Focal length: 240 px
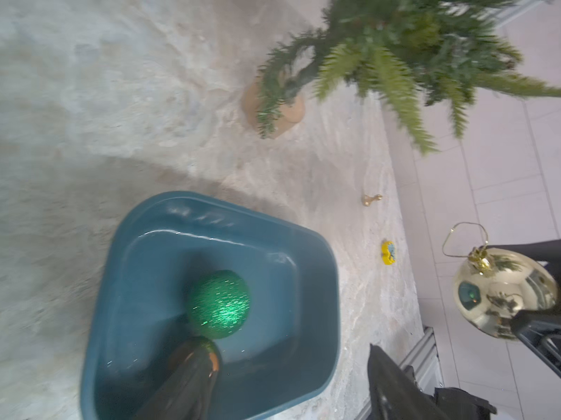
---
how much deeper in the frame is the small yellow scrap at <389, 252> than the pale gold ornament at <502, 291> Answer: Around 369 mm deeper.
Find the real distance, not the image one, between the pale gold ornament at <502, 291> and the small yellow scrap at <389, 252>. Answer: ~383 mm
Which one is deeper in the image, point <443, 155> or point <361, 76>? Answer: That would be point <443, 155>.
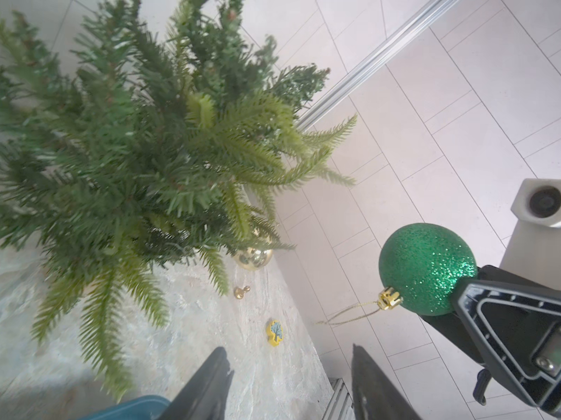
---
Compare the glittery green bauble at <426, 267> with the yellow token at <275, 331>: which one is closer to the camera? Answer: Should be the glittery green bauble.
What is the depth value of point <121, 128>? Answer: 164 mm from the camera.
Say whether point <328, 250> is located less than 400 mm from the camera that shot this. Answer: no
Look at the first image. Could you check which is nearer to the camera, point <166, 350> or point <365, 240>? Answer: Looks like point <166, 350>.
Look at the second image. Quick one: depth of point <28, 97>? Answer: Its depth is about 176 mm.
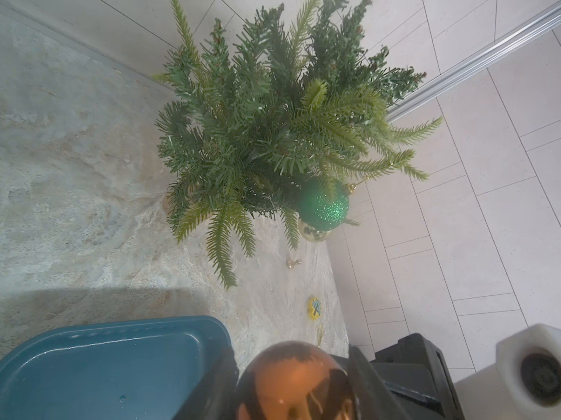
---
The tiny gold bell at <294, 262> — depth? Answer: About 620 mm from the camera.
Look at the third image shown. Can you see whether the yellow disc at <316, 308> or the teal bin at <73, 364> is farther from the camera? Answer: That would be the yellow disc.
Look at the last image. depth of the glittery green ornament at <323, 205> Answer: Its depth is about 238 mm.
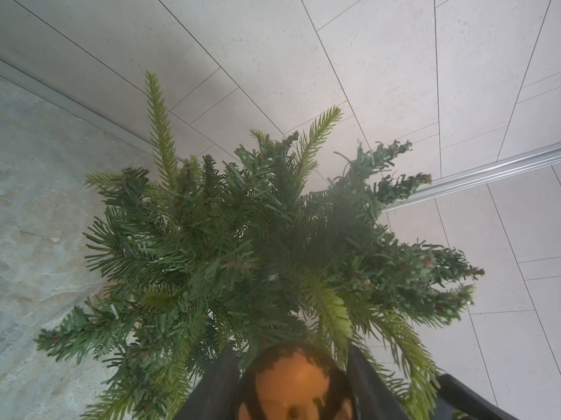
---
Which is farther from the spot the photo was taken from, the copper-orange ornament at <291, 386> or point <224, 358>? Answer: That would be point <224, 358>.
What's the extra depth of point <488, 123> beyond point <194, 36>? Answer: Just about 134 mm.
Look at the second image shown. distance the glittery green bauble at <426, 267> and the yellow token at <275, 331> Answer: The distance is about 505 mm.
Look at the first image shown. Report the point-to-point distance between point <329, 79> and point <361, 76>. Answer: approx 32 mm
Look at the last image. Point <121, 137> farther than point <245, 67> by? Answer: Around 52 mm, I think.
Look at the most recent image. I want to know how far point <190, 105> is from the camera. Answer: 388 mm, roughly.
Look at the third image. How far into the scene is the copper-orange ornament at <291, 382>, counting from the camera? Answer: It's roughly 68 mm from the lens.
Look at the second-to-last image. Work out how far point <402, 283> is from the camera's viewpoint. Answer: Maybe 686 mm.
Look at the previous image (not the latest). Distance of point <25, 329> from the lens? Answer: 259 mm or so.
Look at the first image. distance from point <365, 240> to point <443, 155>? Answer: About 390 mm, straight-line.
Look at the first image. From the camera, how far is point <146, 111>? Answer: 242 mm.
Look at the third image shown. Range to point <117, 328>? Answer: Approximately 296 mm.
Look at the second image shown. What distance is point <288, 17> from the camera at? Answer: Somewhere near 471 mm.
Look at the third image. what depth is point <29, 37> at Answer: 356 mm from the camera.
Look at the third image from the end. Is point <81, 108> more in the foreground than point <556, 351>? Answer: no
